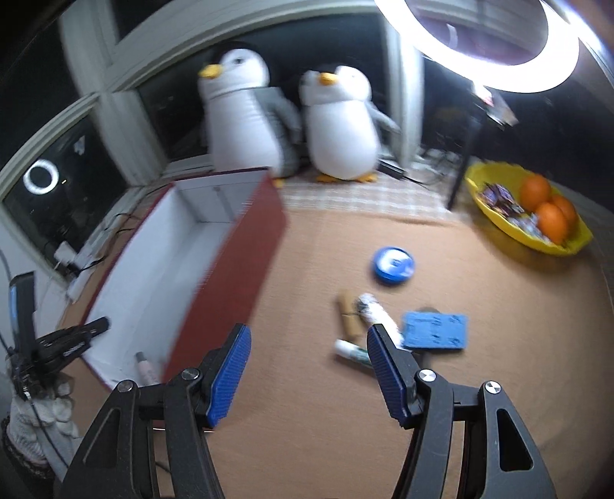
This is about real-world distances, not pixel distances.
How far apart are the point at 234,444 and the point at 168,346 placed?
15.7cm

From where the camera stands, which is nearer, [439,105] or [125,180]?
[439,105]

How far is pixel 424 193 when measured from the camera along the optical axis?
0.358 metres

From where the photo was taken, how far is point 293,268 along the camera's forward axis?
0.309m

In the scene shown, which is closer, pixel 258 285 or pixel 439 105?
pixel 258 285

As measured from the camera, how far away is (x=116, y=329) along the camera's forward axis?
0.244 m

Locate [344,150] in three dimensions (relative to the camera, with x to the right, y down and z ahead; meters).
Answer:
(0.058, -0.185, 0.344)

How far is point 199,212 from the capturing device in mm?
384

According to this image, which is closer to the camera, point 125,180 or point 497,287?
point 497,287

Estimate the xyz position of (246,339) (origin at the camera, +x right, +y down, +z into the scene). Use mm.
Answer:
(-30, 35, 109)

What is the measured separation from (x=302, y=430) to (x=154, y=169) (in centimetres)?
76.3

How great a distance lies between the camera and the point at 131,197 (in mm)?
557

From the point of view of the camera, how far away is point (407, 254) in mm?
276

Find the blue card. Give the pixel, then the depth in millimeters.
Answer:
(435, 331), 212 millimeters

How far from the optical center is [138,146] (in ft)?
1.637

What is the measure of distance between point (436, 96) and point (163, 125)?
27.09 inches

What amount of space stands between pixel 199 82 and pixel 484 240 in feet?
1.782

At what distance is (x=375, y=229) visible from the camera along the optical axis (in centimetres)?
32.7
